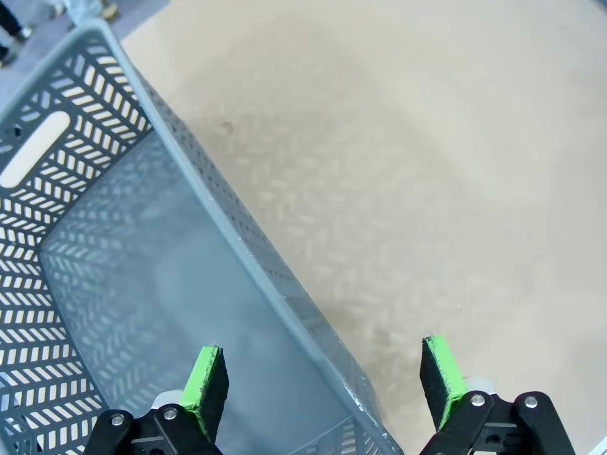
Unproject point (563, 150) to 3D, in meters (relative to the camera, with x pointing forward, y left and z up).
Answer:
(0.231, -0.206, 0.061)

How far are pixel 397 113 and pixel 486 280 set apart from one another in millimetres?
138

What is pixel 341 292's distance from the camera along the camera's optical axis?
24.5cm

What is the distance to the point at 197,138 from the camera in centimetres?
28.5

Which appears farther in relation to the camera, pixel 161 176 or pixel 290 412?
pixel 161 176

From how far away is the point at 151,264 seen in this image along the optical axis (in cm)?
26.8

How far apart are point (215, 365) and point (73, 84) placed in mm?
210

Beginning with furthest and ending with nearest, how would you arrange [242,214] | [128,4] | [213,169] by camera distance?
[128,4] > [213,169] > [242,214]

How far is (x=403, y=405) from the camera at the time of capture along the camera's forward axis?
224 millimetres

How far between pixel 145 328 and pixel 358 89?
251 mm

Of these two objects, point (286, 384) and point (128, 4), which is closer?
point (286, 384)

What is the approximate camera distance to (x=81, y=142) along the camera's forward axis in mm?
245

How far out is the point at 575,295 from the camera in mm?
213

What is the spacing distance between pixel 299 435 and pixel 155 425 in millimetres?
175

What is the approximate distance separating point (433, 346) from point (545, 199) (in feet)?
0.625

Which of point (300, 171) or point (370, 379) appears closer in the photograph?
point (370, 379)

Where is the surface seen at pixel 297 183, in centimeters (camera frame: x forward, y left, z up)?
(26.3, 0.4, 3.2)

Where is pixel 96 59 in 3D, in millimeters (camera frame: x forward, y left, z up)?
(196, 138, 112)

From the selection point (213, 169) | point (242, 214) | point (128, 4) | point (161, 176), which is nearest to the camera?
point (242, 214)

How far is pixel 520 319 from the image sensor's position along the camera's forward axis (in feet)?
0.718

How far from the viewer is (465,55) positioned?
0.846 ft

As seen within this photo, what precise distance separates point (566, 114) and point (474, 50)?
0.312 ft

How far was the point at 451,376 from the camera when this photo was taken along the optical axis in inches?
3.73
